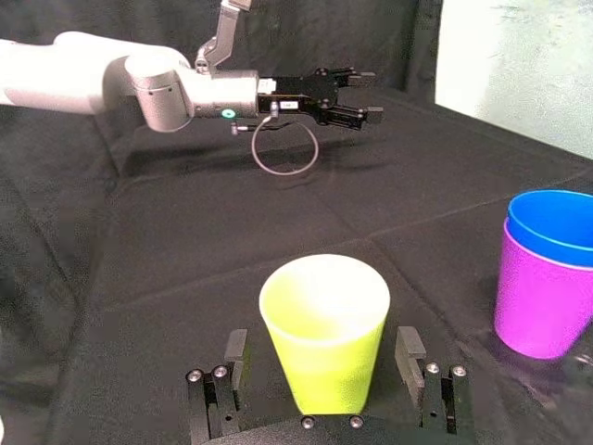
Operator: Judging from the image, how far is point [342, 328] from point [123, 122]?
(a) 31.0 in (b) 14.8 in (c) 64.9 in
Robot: (a) 31.0 in
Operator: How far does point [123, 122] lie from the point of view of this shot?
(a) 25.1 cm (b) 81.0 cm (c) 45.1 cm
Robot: (b) 81.0 cm
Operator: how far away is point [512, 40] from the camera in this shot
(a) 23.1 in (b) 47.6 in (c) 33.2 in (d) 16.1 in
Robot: (c) 33.2 in
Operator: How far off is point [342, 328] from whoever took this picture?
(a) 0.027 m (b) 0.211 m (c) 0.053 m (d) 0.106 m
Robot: (b) 0.211 m
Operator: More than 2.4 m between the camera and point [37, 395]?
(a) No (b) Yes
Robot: (a) No
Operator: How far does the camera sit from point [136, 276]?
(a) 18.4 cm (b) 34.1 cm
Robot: (b) 34.1 cm
